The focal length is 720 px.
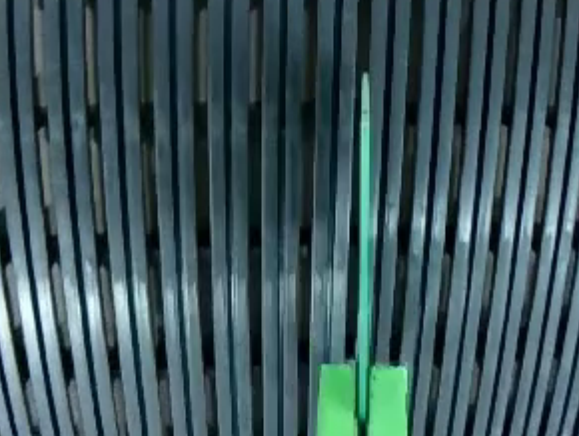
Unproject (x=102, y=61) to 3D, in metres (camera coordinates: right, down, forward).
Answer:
(-0.054, -0.045, 0.198)

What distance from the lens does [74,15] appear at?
19.3 cm

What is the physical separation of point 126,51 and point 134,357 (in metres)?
0.099

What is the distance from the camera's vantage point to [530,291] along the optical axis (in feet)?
0.791

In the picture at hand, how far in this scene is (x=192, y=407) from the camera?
0.240 meters

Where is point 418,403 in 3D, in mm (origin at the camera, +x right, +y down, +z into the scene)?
(46, 67, 249)

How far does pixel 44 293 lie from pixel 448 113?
0.456 feet

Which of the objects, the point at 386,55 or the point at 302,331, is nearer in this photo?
the point at 386,55

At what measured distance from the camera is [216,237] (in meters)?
0.220

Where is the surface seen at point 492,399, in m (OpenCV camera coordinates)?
(0.075, 0.068, 0.253)

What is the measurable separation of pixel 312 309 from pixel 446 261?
4.8 centimetres

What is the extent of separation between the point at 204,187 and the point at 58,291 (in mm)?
59

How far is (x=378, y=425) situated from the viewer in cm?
12.8

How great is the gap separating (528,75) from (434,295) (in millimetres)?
79

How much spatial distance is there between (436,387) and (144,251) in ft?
0.376

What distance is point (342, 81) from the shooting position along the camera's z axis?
20.9 centimetres

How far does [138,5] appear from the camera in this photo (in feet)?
0.648

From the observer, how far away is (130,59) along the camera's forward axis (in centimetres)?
19.9

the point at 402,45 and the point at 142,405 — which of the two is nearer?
the point at 402,45

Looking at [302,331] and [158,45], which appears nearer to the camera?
[158,45]

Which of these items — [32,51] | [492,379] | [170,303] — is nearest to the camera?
[32,51]

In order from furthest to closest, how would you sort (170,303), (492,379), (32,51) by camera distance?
(492,379)
(170,303)
(32,51)

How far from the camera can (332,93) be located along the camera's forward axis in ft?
0.694
